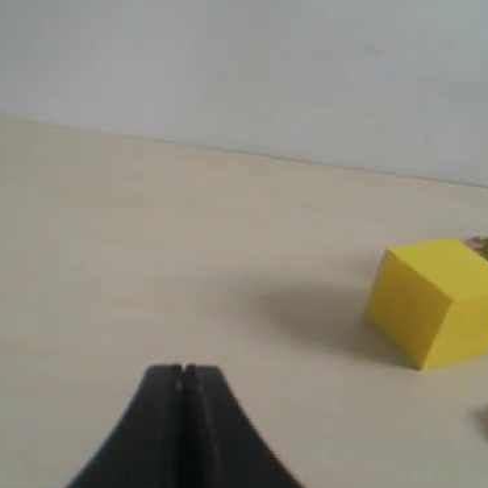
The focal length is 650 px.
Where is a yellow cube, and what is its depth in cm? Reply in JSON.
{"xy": [441, 300], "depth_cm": 39.2}
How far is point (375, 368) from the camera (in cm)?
41.3
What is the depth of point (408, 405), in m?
0.39
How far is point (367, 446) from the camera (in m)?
0.36
